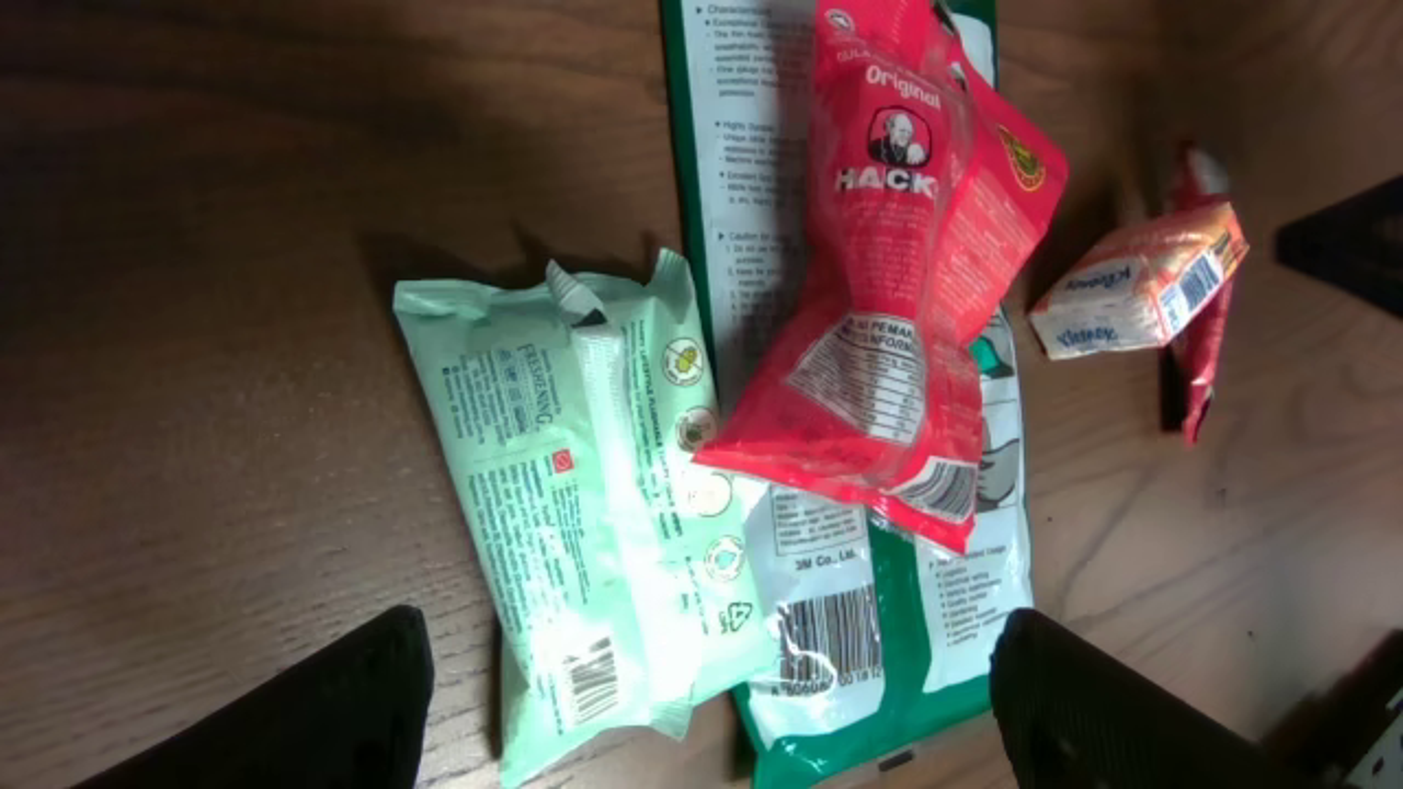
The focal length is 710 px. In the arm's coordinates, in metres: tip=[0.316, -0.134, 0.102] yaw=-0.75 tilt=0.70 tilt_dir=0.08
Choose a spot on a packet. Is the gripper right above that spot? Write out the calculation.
Packet: pixel (562, 364)
Spot straight below the gripper: (522, 545)
Gap right in the picture: about 0.009 m
Gap up in the picture: about 0.044 m
Picture right, in the arm's axes = (cos(yaw), sin(yaw)) = (cos(-0.75), sin(-0.75)) = (0.732, -0.682)
Picture up, in the arm's axes = (-sin(yaw), cos(yaw)) = (0.682, 0.732)
Move = gap right * picture right + gap up * picture up = 0.009 * (0.732, -0.682) + 0.044 * (0.682, 0.732) = (0.037, 0.026) m
New position = tip + move = (0.316, -0.134) + (0.037, 0.026) = (0.353, -0.108) m
Distance to move = sqrt(0.037^2 + 0.026^2) = 0.045 m
Lined up (within 0.02 m)? 0.045 >= 0.02, so no
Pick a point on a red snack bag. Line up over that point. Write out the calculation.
Red snack bag: pixel (937, 174)
Spot straight below the gripper: (522, 545)
Gap right in the picture: about 0.095 m
Gap up in the picture: about 0.096 m
Picture right, in the arm's axes = (cos(yaw), sin(yaw)) = (cos(-0.75), sin(-0.75)) = (0.732, -0.682)
Picture up, in the arm's axes = (-sin(yaw), cos(yaw)) = (0.682, 0.732)
Move = gap right * picture right + gap up * picture up = 0.095 * (0.732, -0.682) + 0.096 * (0.682, 0.732) = (0.135, 0.005) m
New position = tip + move = (0.316, -0.134) + (0.135, 0.005) = (0.451, -0.129) m
Distance to move = sqrt(0.135^2 + 0.005^2) = 0.135 m
Lined up before the move (within 0.02 m)? 0.135 >= 0.02, so no
